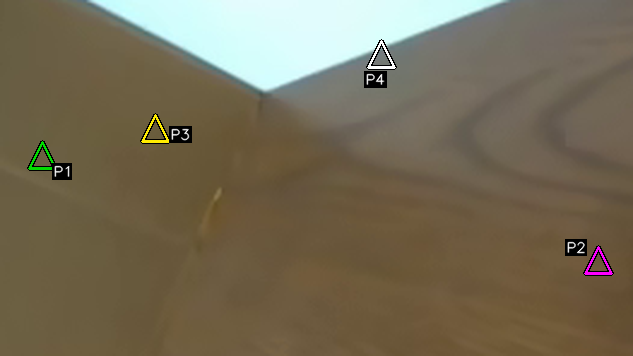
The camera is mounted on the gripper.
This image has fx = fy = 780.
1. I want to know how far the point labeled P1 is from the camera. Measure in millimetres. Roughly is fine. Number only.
912
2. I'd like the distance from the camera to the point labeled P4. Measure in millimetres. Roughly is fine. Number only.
724
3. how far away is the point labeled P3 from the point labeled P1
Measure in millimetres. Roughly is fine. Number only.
141
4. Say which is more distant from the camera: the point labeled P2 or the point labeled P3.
point labeled P3
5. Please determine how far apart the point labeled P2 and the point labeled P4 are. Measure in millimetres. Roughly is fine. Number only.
387
